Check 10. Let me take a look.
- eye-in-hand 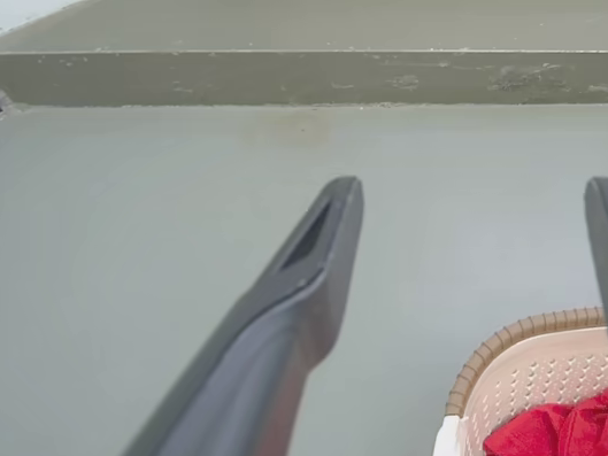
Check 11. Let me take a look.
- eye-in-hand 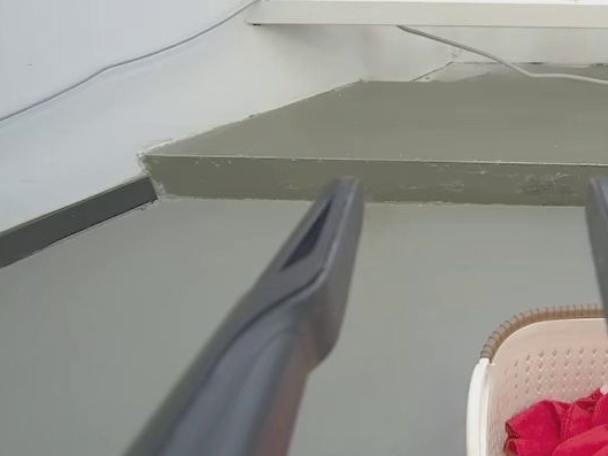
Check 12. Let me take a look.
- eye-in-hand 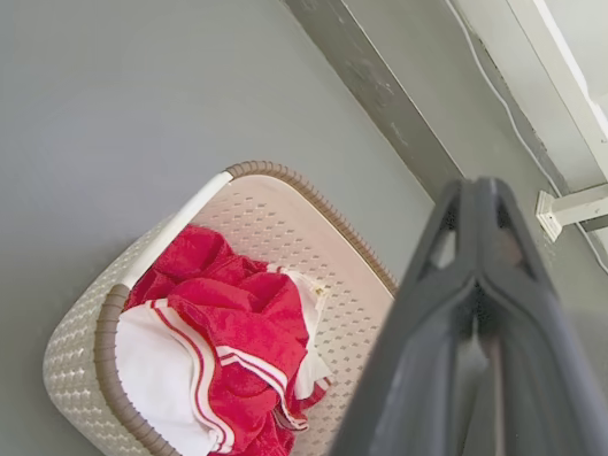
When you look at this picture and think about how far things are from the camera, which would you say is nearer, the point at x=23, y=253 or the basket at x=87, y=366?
basket at x=87, y=366
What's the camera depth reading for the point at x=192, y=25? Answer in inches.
24.9
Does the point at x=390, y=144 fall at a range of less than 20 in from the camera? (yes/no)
no
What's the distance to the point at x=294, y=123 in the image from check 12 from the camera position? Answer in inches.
27.6
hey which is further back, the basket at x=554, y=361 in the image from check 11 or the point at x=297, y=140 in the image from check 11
point at x=297, y=140 in the image from check 11
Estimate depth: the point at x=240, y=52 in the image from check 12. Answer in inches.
26.4
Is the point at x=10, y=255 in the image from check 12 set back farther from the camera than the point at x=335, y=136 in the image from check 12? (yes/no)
no
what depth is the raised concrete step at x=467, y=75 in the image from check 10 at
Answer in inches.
21.8
